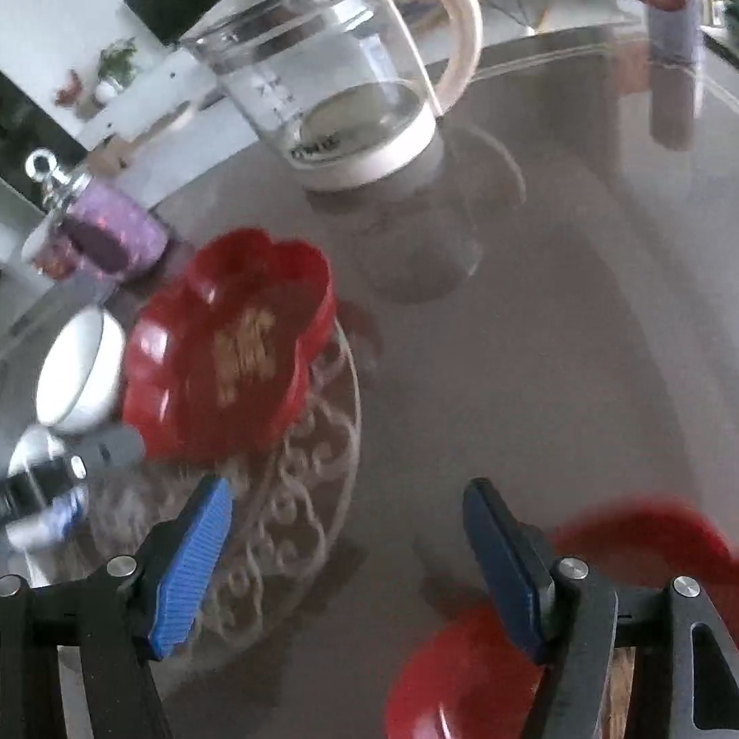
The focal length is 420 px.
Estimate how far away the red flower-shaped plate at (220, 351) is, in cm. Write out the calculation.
Physical size: about 17.1 cm
Edge pixels: (184, 460), (266, 233)
Size in the image = sqrt((266 - 184)^2 + (460 - 233)^2) = 241 px
Depth = focal length * physical size / size in the image = 420 * 17.1 / 241 = 29.8 cm
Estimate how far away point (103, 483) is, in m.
0.319
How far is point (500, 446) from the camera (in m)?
0.197
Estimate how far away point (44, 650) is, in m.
0.056
